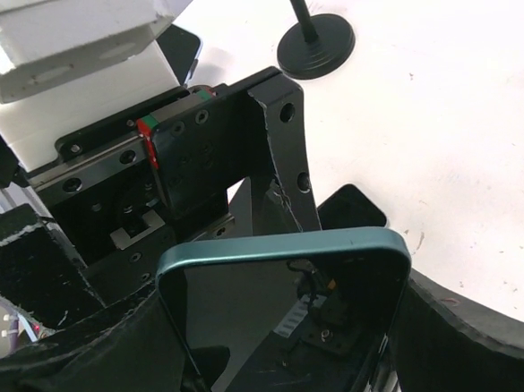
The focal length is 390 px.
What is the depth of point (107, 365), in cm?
7.8
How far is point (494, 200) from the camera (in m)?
0.370
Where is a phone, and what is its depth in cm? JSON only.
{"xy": [280, 302], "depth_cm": 12.3}
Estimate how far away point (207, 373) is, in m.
0.140
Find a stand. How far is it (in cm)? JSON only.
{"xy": [317, 42], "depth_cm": 53.5}
